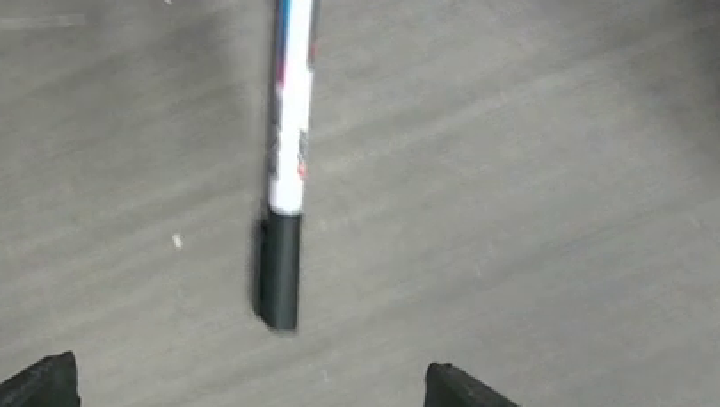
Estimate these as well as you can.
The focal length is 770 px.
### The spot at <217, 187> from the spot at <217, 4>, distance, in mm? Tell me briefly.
Roughly 54 mm.

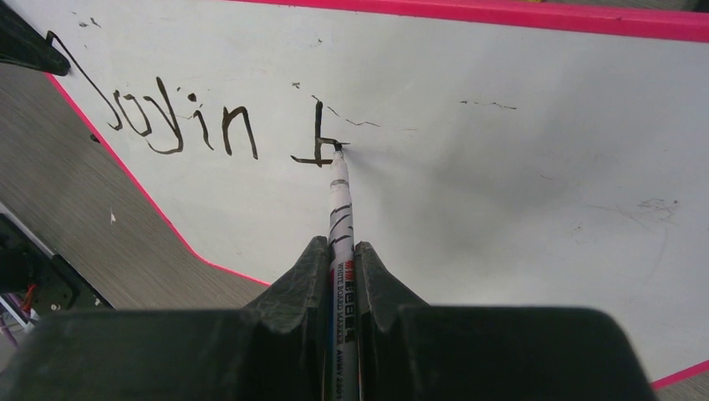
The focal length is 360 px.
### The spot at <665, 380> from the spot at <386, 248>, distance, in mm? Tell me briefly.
Roughly 202 mm.

